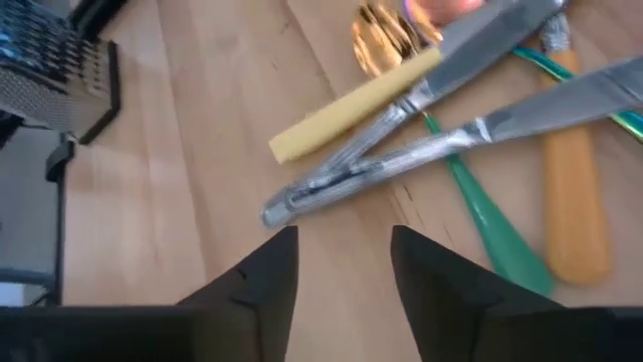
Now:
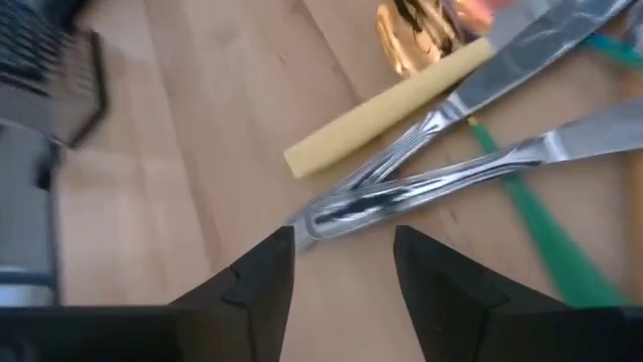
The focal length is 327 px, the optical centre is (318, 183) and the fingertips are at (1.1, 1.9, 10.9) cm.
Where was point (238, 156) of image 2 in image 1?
[231, 149]
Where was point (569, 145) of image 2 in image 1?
[502, 127]
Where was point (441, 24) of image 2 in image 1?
[401, 33]
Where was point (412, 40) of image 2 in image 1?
[379, 49]
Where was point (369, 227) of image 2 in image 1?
[338, 205]
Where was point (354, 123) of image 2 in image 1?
[330, 115]
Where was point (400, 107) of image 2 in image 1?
[368, 102]
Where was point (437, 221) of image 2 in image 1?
[393, 198]
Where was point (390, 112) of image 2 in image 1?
[360, 106]
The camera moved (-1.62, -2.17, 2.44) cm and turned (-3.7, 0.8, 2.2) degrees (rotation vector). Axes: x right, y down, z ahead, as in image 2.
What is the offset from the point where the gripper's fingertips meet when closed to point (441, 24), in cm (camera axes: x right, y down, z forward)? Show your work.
In image 1: (401, 33)
Lens distortion: small
Corrected for the turn = (401, 33) rotated by (3.7, -0.8, -2.2) degrees = (392, 4)
Disparity in x = 392 - 441 = -49 px
Pixels from centre = 392 - 318 = 74 px
Depth = (focal length * move right - pixels from centre * move ahead) / disparity = (327 * (-1.62) - 74 * 2.44) / (-49) = (-529.74 - 180.56) / (-49) = -710.3 / (-49) = 14.5 cm
Right of the camera = (x - centre x) * depth / focal length = (441 - 318) * 14.5 / 327 = 5.5 cm
Down from the camera = (y - centre y) * depth / focal length = (24 - 183) * 14.5 / 327 = -7.1 cm
From the fingertips = (right, down, depth) - fingertips = (5.5, -7.1, 14.5) - (1.1, 1.9, 10.9) = (4.4, -9.0, 3.6) cm
If I closed now, would that point be between the fingertips? no
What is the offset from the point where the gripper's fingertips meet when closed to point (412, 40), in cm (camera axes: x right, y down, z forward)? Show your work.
In image 1: (379, 49)
Lens distortion: small
Corrected for the turn = (379, 49) rotated by (3.7, -0.8, -2.2) degrees = (370, 22)
Disparity in x = 370 - 412 = -42 px
Pixels from centre = 370 - 318 = 52 px
Depth = (focal length * move right - pixels from centre * move ahead) / disparity = (327 * (-1.62) - 52 * 2.44) / (-42) = (-529.74 - 126.88) / (-42) = -656.62 / (-42) = 15.6 cm
Right of the camera = (x - centre x) * depth / focal length = (412 - 318) * 15.6 / 327 = 4.5 cm
Down from the camera = (y - centre y) * depth / focal length = (40 - 183) * 15.6 / 327 = -6.8 cm
From the fingertips = (right, down, depth) - fingertips = (4.5, -6.8, 15.6) - (1.1, 1.9, 10.9) = (3.4, -8.7, 4.7) cm
If I closed now, would that point be between the fingertips? no
